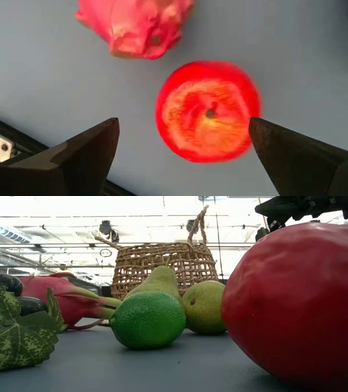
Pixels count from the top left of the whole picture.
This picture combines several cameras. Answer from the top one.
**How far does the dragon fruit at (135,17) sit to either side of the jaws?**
left by 1.1 inches

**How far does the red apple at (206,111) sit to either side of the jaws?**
right by 0.7 inches

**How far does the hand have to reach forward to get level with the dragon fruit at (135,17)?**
about 0.9 inches

